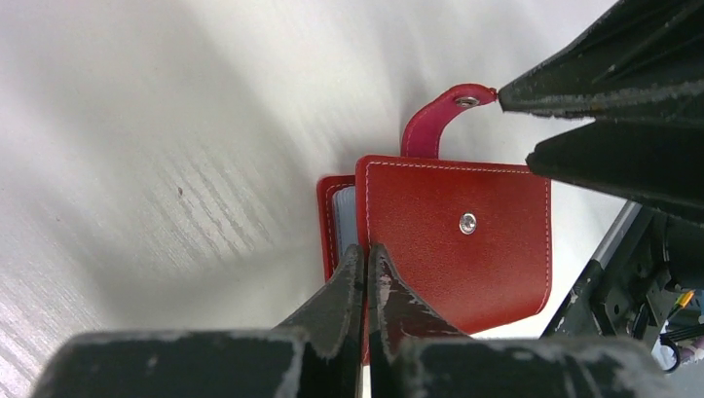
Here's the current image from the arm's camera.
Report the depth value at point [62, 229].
4.8 inches or so.
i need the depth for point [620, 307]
Maybe 10.2 inches.
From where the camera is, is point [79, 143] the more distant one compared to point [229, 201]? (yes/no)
no
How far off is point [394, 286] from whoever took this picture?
Estimated at 4.0 inches.
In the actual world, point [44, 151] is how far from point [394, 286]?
About 4.1 inches, straight-line.
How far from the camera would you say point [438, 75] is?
Maybe 7.8 inches.
